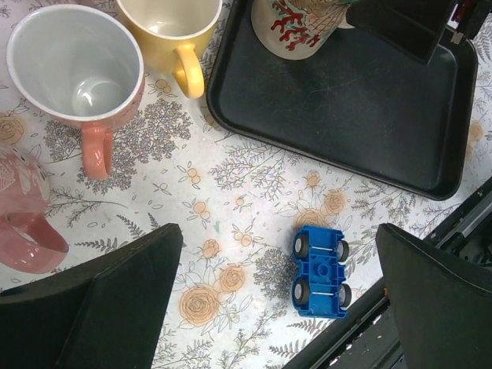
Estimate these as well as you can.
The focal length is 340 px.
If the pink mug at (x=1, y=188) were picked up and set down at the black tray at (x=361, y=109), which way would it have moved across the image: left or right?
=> right
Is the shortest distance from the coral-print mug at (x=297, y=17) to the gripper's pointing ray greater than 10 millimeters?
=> yes
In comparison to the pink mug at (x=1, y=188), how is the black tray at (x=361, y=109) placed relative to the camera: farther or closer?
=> farther
